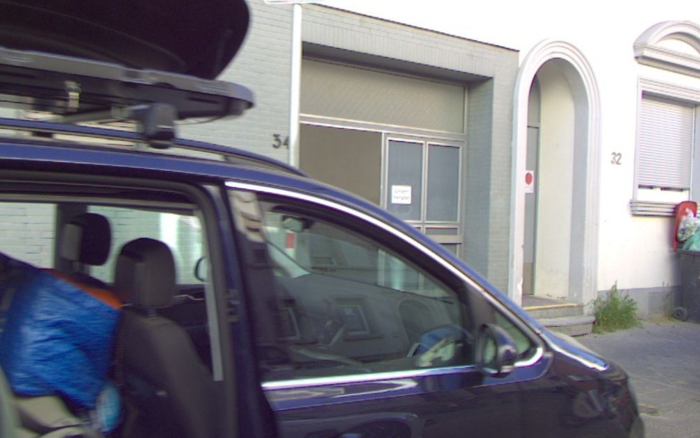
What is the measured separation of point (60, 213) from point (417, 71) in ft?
22.1

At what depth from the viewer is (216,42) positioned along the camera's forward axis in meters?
2.52

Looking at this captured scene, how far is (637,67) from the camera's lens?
1040 cm

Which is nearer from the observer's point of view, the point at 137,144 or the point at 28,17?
the point at 137,144

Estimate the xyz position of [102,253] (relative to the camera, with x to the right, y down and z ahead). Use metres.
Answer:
(-0.95, 0.13, 2.51)

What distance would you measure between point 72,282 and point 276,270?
4.53 feet

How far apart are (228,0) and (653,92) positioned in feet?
32.6

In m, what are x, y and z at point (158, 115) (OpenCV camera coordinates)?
(-0.55, -0.28, 1.89)

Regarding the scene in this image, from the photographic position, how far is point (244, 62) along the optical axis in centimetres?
612

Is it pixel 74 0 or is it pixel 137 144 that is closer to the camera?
pixel 137 144

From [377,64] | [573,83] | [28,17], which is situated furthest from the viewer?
[573,83]

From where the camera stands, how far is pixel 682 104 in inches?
456

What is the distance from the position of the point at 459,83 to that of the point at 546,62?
188 centimetres

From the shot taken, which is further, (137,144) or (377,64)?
(377,64)

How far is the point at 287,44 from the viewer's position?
4.48m

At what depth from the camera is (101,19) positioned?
2.52m

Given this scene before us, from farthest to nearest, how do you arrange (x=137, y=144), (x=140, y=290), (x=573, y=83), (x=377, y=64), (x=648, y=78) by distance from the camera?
1. (x=648, y=78)
2. (x=573, y=83)
3. (x=377, y=64)
4. (x=140, y=290)
5. (x=137, y=144)

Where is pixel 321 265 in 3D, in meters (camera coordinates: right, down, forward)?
(-0.16, 0.25, 3.81)

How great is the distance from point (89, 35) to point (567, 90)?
27.2 feet

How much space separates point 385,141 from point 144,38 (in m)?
5.36

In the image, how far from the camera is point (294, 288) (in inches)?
152

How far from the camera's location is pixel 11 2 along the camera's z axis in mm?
2254

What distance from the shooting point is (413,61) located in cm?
771
